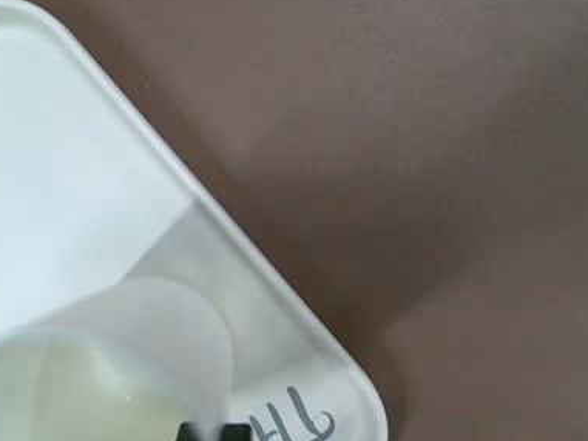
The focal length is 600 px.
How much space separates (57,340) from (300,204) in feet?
0.300

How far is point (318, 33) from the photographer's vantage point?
7.82 inches

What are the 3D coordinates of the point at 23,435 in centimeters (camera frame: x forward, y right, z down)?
(17.2, -8.1, 6.5)

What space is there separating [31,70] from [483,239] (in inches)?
6.57

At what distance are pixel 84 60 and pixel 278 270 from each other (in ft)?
0.323

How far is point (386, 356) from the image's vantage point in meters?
0.214

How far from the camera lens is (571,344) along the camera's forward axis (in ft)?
0.676

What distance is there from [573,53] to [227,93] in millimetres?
110

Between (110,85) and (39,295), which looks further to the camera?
(39,295)

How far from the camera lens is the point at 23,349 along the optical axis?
179mm

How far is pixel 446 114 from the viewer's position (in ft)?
0.651

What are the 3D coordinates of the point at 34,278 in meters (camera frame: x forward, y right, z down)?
(0.221, -0.099, 0.022)

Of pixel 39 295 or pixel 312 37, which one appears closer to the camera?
pixel 312 37

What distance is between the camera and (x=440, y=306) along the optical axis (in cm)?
20.9

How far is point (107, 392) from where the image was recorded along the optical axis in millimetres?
205

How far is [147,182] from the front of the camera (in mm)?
209

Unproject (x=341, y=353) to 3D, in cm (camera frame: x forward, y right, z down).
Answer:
(20.6, 1.6, 4.6)

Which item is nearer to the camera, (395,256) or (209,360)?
(209,360)

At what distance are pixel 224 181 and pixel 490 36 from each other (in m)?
0.098

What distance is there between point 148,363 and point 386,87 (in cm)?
11.6

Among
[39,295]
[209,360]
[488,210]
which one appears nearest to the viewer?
[209,360]

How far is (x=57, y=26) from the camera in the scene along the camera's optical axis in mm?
198

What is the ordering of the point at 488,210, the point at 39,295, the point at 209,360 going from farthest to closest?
the point at 39,295 → the point at 488,210 → the point at 209,360
